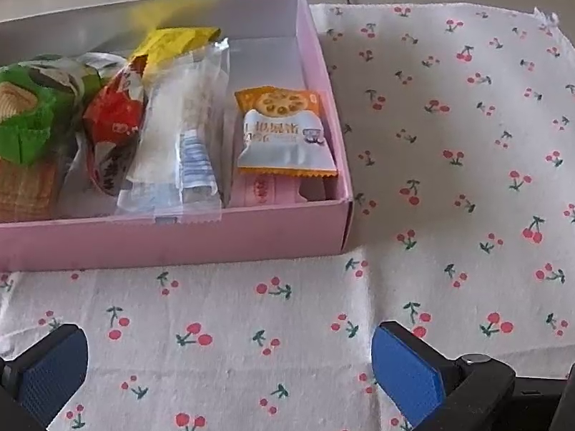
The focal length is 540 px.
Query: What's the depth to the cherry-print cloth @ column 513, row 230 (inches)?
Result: 10.5 in
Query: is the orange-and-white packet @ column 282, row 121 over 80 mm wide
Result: no
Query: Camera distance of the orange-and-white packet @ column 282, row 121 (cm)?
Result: 28.1 cm
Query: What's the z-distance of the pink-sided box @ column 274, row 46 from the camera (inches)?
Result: 15.0 in
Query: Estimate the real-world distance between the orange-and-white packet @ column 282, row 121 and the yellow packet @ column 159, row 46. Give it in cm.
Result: 11.5 cm
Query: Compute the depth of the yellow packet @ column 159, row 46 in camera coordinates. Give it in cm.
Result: 34.4 cm
